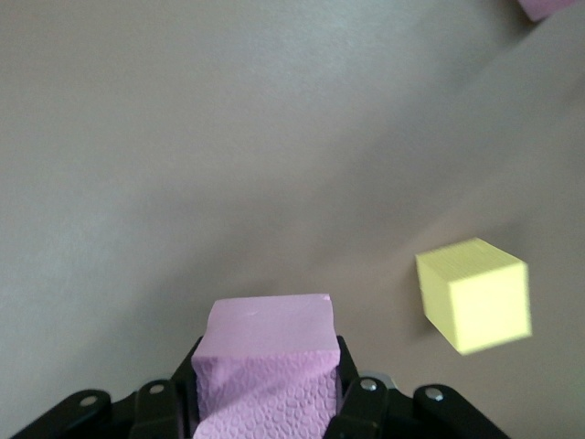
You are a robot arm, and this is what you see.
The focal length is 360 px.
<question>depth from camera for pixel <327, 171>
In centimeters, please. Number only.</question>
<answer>29</answer>
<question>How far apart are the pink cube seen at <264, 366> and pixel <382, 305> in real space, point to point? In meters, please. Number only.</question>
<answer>0.21</answer>
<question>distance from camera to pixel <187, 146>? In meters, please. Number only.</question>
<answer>0.28</answer>
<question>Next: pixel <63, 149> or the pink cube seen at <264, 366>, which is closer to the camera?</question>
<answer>pink cube seen at <264, 366></answer>
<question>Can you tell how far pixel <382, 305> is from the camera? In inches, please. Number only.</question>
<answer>13</answer>
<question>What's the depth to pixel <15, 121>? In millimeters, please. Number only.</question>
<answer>261</answer>
